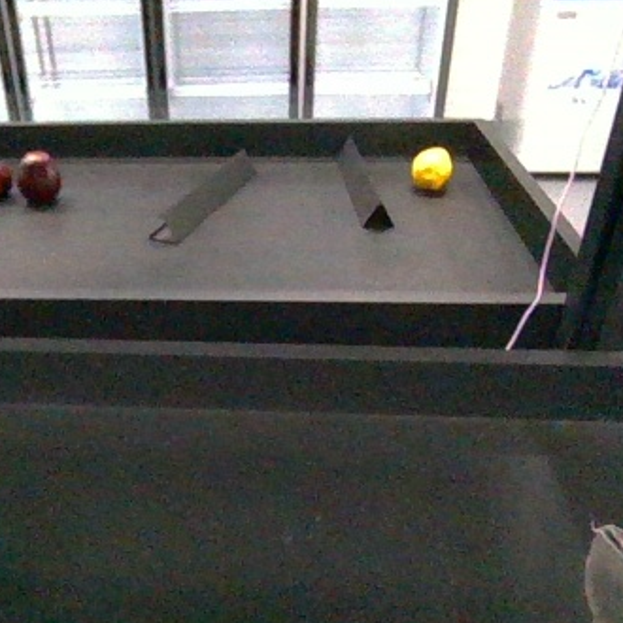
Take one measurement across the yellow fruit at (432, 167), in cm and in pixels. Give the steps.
Physical span ~ 8.2 cm
Edges: (432, 148), (432, 195)
Span in the image = 195 - 148 = 47 px
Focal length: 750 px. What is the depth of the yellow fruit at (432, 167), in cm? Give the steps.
Distance = focal length * physical span / span in the image = 750 * 8.2 / 47 = 130.9 cm
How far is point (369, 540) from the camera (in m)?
0.65
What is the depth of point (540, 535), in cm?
64.9
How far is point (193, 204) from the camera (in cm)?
126.8
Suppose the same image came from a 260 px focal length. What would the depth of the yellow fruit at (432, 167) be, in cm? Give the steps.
Distance = focal length * physical span / span in the image = 260 * 8.2 / 47 = 45.4 cm
